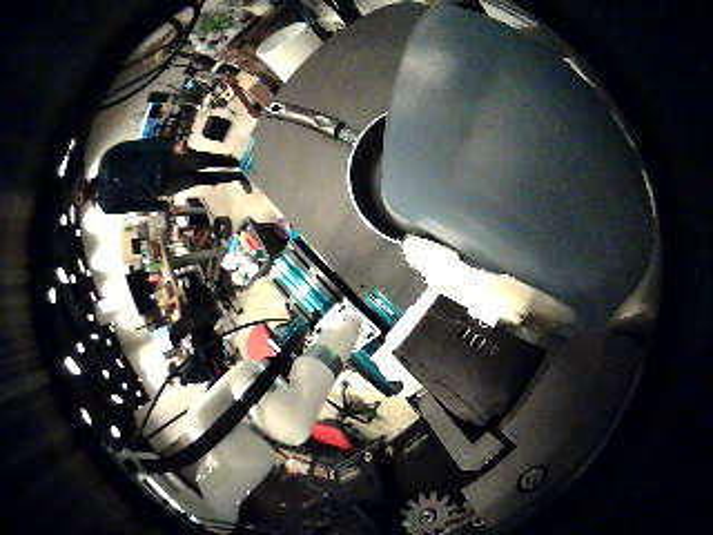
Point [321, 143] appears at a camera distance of 12 inches.
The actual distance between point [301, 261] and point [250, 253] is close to 48 inches.
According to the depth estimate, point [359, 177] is 10 inches from the camera.
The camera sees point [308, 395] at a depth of 11 inches.
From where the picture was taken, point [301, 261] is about 20 inches away.
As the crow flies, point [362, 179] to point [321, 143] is 6 inches.
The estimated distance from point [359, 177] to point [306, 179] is 6 inches.
